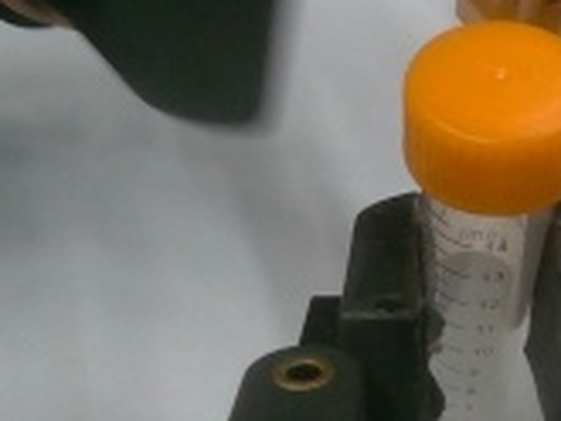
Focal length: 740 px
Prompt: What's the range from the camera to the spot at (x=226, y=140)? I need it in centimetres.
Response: 32.0 centimetres

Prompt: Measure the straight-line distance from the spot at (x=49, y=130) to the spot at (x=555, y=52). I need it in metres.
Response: 0.296 metres

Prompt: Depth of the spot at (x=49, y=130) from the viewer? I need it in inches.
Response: 13.2 inches

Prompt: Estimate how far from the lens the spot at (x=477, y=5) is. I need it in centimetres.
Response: 34.9 centimetres

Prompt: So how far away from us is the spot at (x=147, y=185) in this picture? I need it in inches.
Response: 12.1 inches

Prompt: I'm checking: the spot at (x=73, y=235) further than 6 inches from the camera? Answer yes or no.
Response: yes

